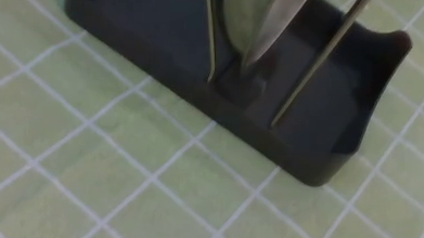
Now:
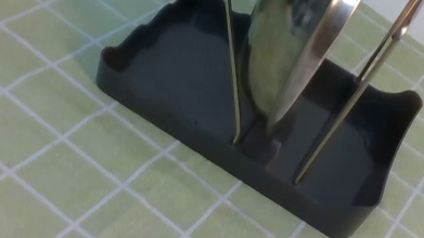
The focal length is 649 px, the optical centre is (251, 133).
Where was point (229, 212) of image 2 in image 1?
[200, 155]
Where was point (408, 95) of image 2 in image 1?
[398, 36]
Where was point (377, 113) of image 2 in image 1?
[365, 54]
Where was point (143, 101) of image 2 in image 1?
[114, 32]
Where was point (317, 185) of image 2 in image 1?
[295, 129]
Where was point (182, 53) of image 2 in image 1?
out of view
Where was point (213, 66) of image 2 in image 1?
out of view
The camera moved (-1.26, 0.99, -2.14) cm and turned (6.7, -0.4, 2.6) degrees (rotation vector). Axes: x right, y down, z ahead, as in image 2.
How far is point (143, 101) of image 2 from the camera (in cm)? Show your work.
Same point in image 1: (114, 32)
Lens distortion: small
With the camera's turn undone = (114, 32) rotated by (-6.7, 0.4, -2.6) degrees = (117, 115)
Parallax in x = 117 - 143 = -26 px
Pixels from centre = 117 - 251 = -134 px
Depth = (focal length · move right - pixels from centre · move ahead) / parallax = (649 · (-1.26) - (-134) · (-2.14)) / (-26) = (-817.74 - 286.76) / (-26) = -1104.5 / (-26) = 42.5 cm
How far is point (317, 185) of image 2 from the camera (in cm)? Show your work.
Same point in image 1: (295, 129)
Lens distortion: small
With the camera's turn undone = (295, 129) rotated by (-6.7, 0.4, -2.6) degrees = (301, 203)
Parallax in y = 203 - 185 = 18 px
Pixels from centre = 203 - 133 = 70 px
Depth = (focal length · move down - pixels from centre · move ahead) / parallax = (649 · 0.99 - 70 · (-2.14)) / 18 = (642.51 - (-149.8)) / 18 = 792.31 / 18 = 44.0 cm
